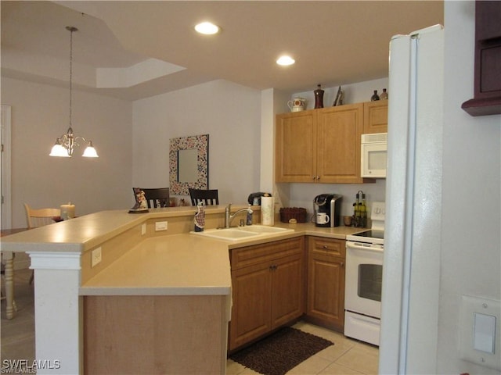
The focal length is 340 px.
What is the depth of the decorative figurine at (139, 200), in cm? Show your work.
Opposite edges: (138, 188), (138, 213)
Physical span ~ 19.1 cm
Apparent span = 213 - 188 = 25 px
Depth = focal length * physical span / apparent span = 340 * 19.1 / 25 = 259.8 cm
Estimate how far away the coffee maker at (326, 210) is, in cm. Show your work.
Opposite edges: (328, 193), (328, 227)
Physical span ~ 34.0 cm
Apparent span = 227 - 193 = 34 px
Depth = focal length * physical span / apparent span = 340 * 34.0 / 34 = 340.0 cm
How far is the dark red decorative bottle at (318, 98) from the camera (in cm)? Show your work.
Opposite edges: (318, 84), (319, 108)
Physical span ~ 26.3 cm
Apparent span = sqrt((319 - 318)**2 + (108 - 84)**2) = 24 px
Depth = focal length * physical span / apparent span = 340 * 26.3 / 24 = 372.6 cm
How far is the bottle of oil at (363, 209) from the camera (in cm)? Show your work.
Opposite edges: (361, 191), (364, 227)
Physical span ~ 37.0 cm
Apparent span = sqrt((364 - 361)**2 + (227 - 191)**2) = 36 px
Depth = focal length * physical span / apparent span = 340 * 37.0 / 36 = 349.4 cm
